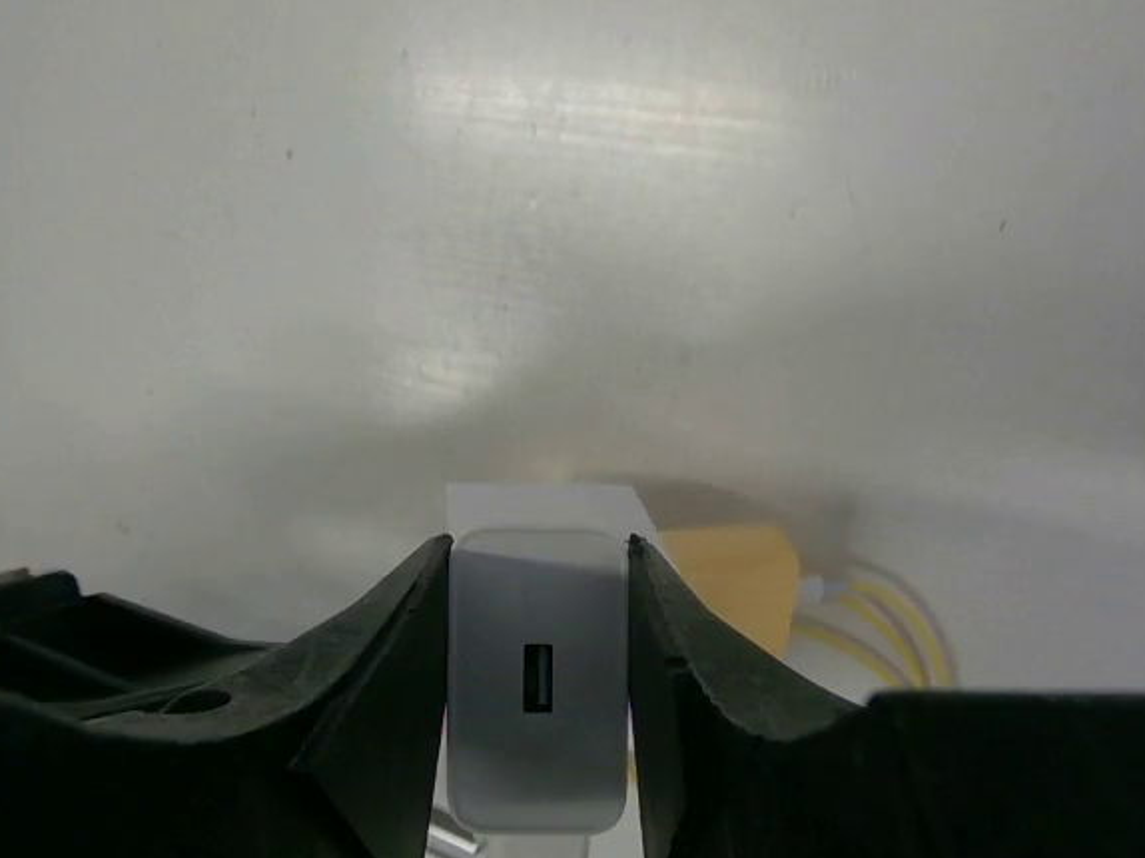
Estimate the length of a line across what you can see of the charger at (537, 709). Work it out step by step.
Physical size ≈ 5.1 cm
Edges: (537, 529), (537, 831)
Size in pixels = 831 - 529 = 302 px
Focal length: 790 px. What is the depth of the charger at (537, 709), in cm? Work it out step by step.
Depth = focal length * physical size / size in pixels = 790 * 5.1 / 302 = 13.3 cm
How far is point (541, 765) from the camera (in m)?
0.132
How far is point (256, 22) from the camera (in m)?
0.297
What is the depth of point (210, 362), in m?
0.351
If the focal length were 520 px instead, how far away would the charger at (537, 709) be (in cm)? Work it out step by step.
Depth = focal length * physical size / size in pixels = 520 * 5.1 / 302 = 8.8 cm
